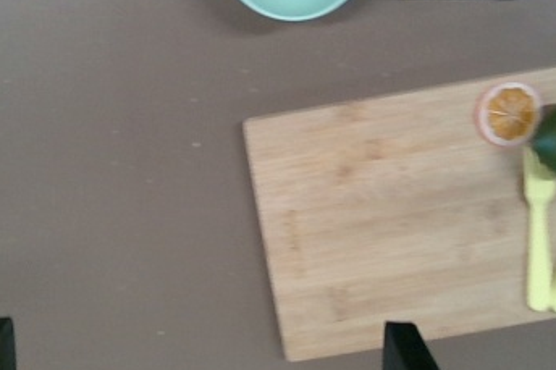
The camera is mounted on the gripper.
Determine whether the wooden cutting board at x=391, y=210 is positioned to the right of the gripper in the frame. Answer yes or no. yes
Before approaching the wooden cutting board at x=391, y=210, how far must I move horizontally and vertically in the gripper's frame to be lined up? 14.6 centimetres to the right / 7.9 centimetres down
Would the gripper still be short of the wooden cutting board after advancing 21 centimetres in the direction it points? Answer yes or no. yes
